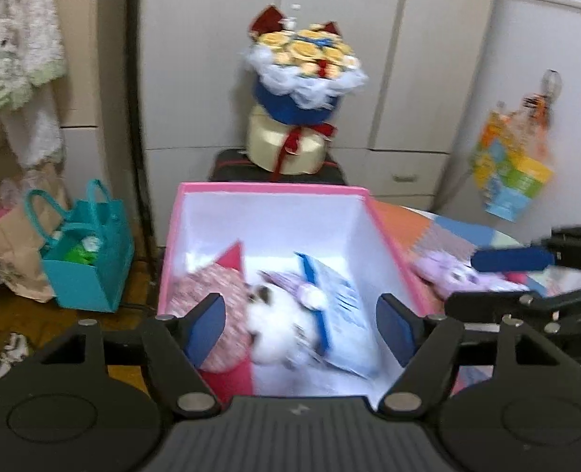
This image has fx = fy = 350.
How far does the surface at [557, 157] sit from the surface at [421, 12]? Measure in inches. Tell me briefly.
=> The 3D distance between the surface at [421, 12] and the surface at [557, 157] comes to 22.2 inches.
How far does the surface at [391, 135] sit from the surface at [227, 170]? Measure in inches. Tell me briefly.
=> The 3D distance between the surface at [227, 170] and the surface at [391, 135] comes to 22.1 inches.
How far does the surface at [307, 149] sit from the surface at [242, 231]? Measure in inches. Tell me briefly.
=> The 3D distance between the surface at [242, 231] and the surface at [307, 149] comes to 18.5 inches.
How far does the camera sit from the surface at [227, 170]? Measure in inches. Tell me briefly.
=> From the viewpoint of this photo, the surface at [227, 170] is 34.4 inches away.
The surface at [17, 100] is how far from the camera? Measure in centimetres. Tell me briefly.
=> Measured from the camera, the surface at [17, 100] is 63.6 centimetres away.
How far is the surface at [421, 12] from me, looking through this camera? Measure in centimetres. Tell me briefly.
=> The distance between the lens and the surface at [421, 12] is 82.7 centimetres.
